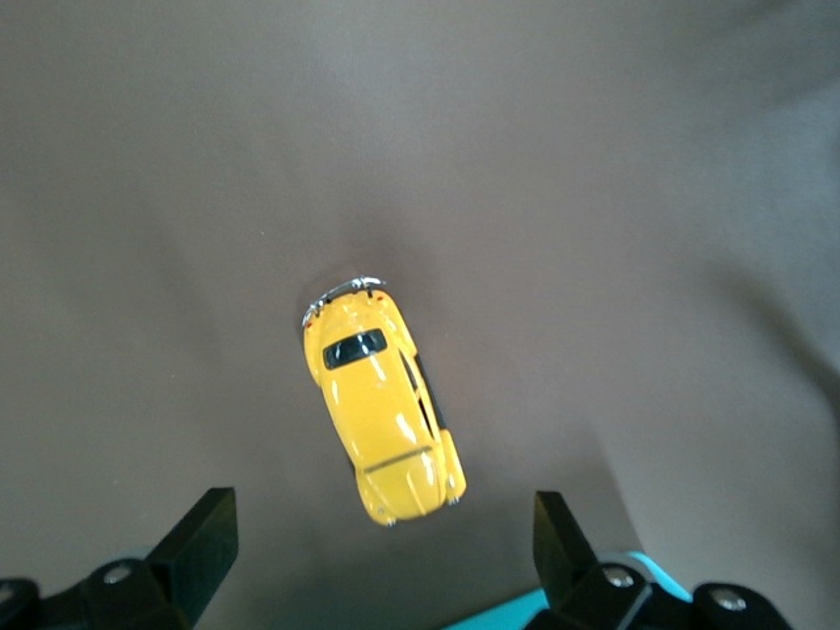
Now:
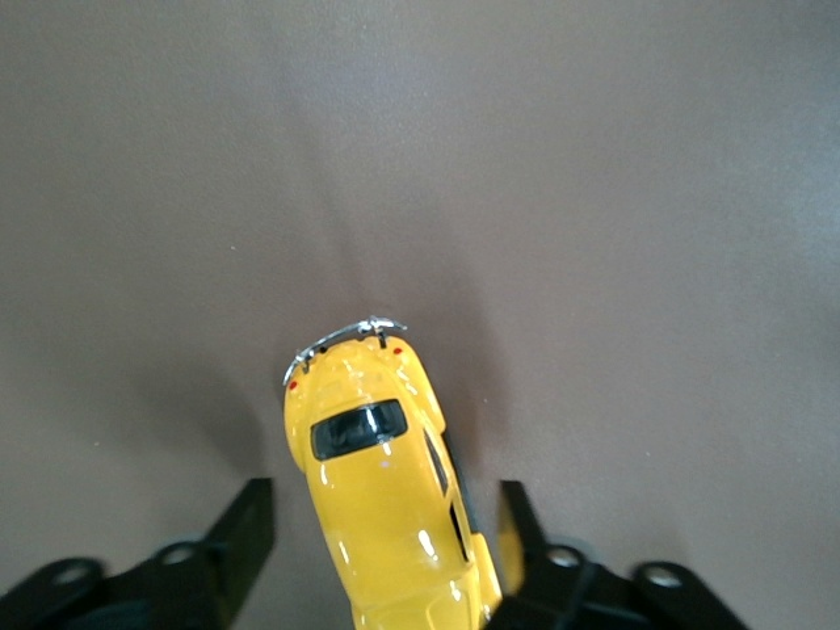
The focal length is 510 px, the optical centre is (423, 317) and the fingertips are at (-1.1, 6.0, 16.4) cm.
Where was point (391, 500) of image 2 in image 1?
[377, 393]
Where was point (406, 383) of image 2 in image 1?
[386, 320]
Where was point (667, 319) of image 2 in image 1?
[576, 271]
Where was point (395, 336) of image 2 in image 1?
[378, 289]
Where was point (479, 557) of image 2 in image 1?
[445, 443]
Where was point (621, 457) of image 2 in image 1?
[549, 374]
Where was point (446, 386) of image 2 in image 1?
[417, 324]
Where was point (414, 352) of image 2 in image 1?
[391, 299]
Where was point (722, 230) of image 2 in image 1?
[612, 204]
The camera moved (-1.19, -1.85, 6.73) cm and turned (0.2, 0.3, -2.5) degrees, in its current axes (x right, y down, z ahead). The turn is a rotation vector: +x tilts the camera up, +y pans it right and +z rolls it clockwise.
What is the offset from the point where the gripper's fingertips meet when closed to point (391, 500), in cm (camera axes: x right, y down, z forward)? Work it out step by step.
Same point in image 1: (377, 393)
Lens distortion: small
With the camera's turn undone = (377, 393) rotated by (-0.2, -0.3, 2.5) degrees = (371, 393)
Disparity in y = 393 − 500 = -107 px
Pixels from centre = 393 − 317 = 76 px
Depth = (focal length × move down − pixels from centre × move ahead) ÷ disparity = (510 × (-1.85) − 76 × 6.73) ÷ (-107) = (-943.5 − 511.48) ÷ (-107) = -1454.98 ÷ (-107) = 13.6 cm
Right of the camera = (x − centre x) × depth ÷ focal length = (391 − 423) × 13.6 ÷ 510 = -0.9 cm
Down from the camera = (y − centre y) × depth ÷ focal length = (500 − 317) × 13.6 ÷ 510 = 4.9 cm
From the fingertips = (right, down, depth) − fingertips = (-0.9, 4.9, 13.6) − (-1.1, 6.0, 16.4) = (0.2, -1.1, -2.8) cm
Between the fingers? maybe
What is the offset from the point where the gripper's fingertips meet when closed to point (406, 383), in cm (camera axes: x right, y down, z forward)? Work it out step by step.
Same point in image 1: (386, 320)
Lens distortion: small
With the camera's turn undone = (386, 320) rotated by (-0.2, -0.3, 2.5) degrees = (383, 320)
Disparity in y = 320 − 383 = -63 px
Pixels from centre = 320 − 317 = 3 px
Depth = (focal length × move down − pixels from centre × move ahead) ÷ disparity = (510 × (-1.85) − 3 × 6.73) ÷ (-63) = (-943.5 − 20.19) ÷ (-63) = -963.69 ÷ (-63) = 15.3 cm
Right of the camera = (x − centre x) × depth ÷ focal length = (406 − 423) × 15.3 ÷ 510 = -0.5 cm
Down from the camera = (y − centre y) × depth ÷ focal length = (383 − 317) × 15.3 ÷ 510 = 2.0 cm
From the fingertips = (right, down, depth) − fingertips = (-0.5, 2.0, 15.3) − (-1.1, 6.0, 16.4) = (0.6, -4.0, -1.1) cm
Between the fingers? no
